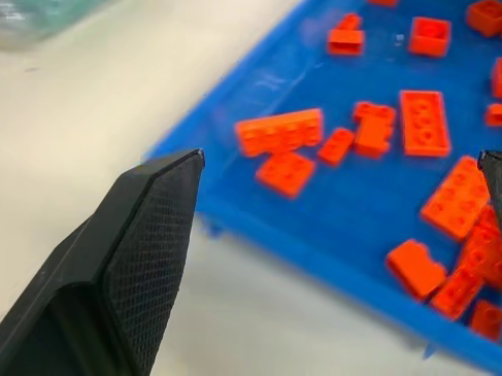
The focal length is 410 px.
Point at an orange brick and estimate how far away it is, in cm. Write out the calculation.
Location: (282, 133)
Endpoints: (238, 140), (322, 126)
Apparent span = √((322 - 238)² + (140 - 126)²) = 85 px
Real span ≈ 6.1 cm
Distance from the camera = focal length · real span / apparent span = 410 · 6.1 / 85 = 29.4 cm
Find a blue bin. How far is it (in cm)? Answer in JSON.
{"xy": [357, 210], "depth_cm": 27.2}
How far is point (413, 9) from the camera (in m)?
0.425
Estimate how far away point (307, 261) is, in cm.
20.5
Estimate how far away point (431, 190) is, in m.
0.282
